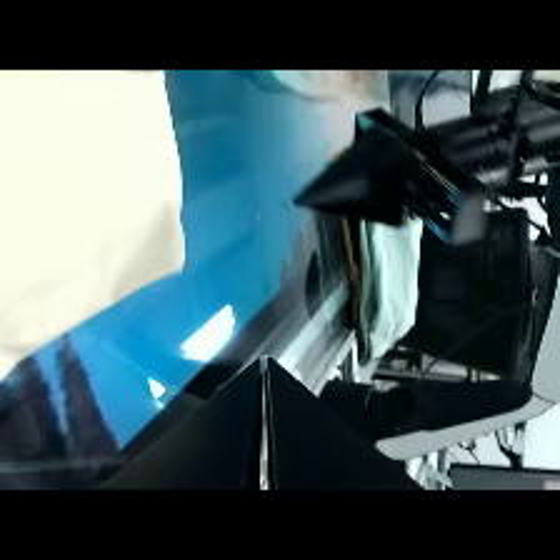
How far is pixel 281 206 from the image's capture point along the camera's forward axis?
75.6 cm

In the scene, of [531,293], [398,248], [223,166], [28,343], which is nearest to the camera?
[28,343]

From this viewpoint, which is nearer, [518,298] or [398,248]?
[398,248]

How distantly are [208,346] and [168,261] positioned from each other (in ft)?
0.439

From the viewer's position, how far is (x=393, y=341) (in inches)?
45.22

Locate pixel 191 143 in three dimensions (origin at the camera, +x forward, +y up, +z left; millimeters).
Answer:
(559, 136, 65)

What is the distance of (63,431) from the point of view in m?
0.440

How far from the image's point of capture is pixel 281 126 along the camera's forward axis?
73.8cm

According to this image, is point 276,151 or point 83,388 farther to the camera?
point 276,151

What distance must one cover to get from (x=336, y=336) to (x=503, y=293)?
94.1 cm

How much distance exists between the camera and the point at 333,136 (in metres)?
0.910

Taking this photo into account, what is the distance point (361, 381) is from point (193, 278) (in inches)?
23.49

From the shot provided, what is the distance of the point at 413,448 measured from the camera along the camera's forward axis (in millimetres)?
816

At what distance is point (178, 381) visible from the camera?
574mm

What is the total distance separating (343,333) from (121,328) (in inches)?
23.06

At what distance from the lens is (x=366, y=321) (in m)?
1.054

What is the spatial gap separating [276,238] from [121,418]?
0.332 m

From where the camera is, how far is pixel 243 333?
0.689 metres

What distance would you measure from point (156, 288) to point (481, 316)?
4.740 feet

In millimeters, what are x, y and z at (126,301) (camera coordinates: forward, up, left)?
(492, -10, 110)

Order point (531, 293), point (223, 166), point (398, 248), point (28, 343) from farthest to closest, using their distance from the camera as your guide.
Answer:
point (531, 293) → point (398, 248) → point (223, 166) → point (28, 343)

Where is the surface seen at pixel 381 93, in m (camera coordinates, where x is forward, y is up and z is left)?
(1.142, 0.373, -0.229)
